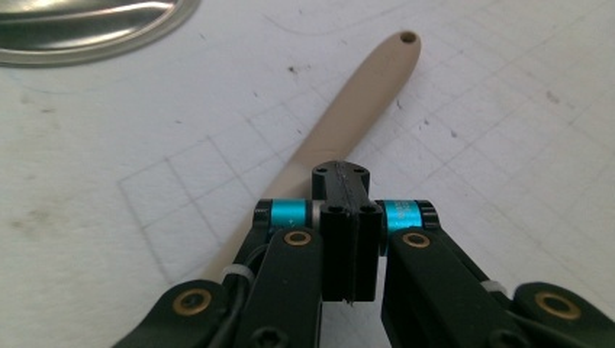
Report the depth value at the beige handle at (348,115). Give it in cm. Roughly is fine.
I'd say 14 cm.

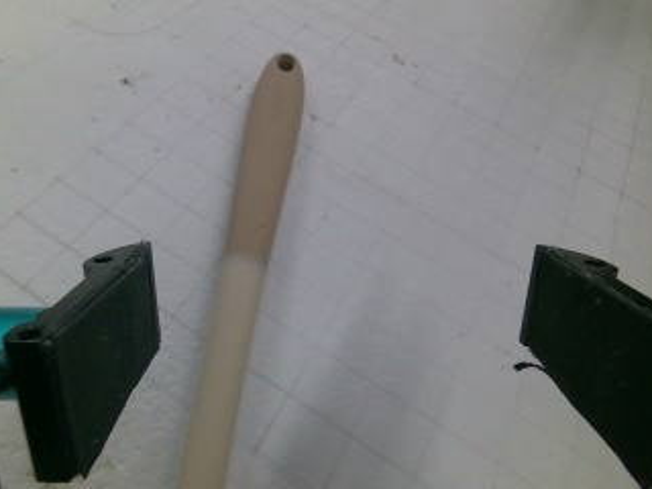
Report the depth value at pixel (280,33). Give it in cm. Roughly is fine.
I'd say 24 cm.

